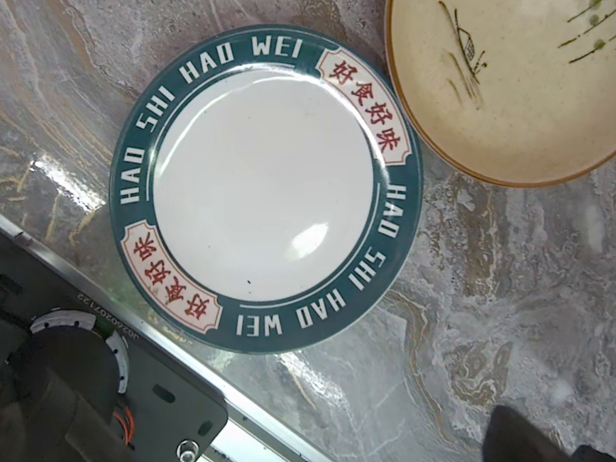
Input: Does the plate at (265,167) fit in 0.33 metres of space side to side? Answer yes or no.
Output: Yes.
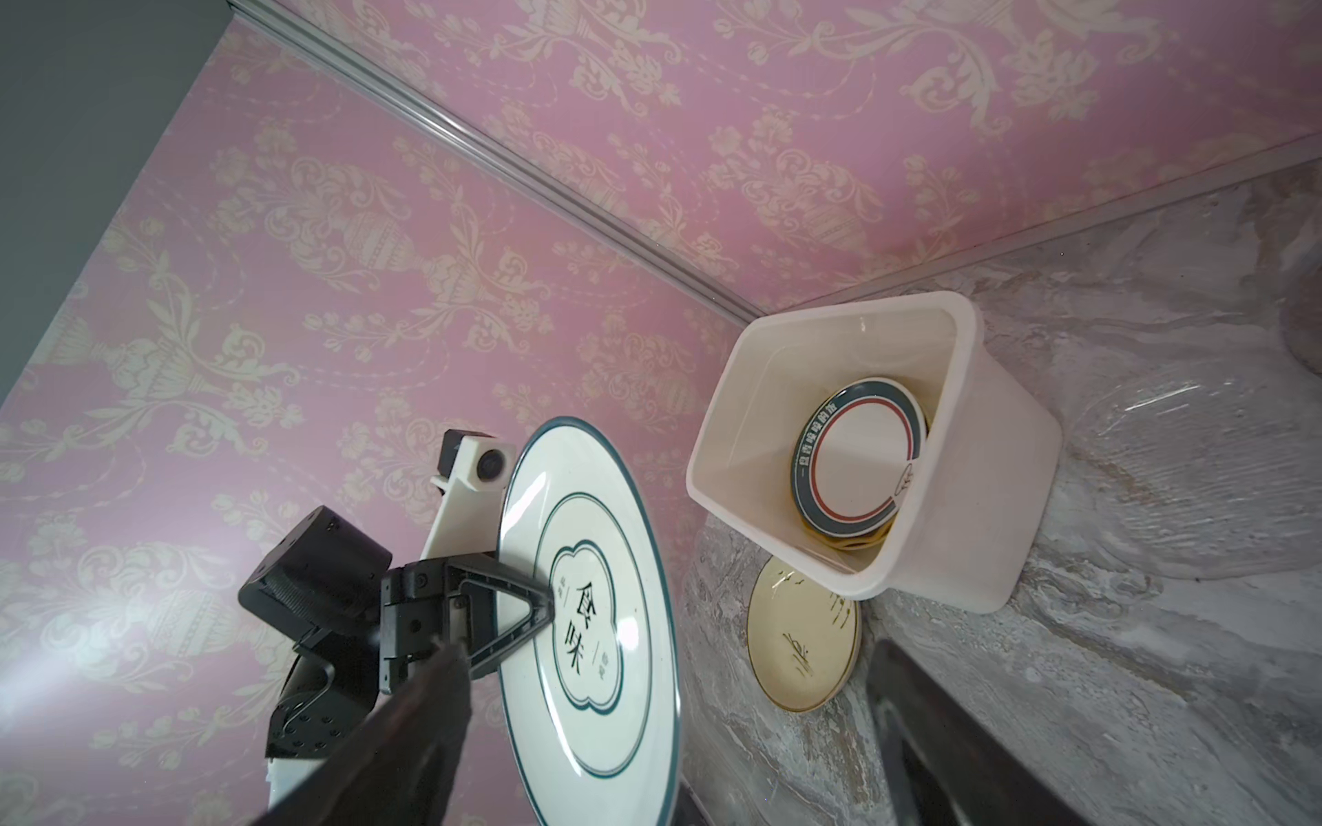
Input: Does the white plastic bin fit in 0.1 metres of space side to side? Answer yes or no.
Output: No.
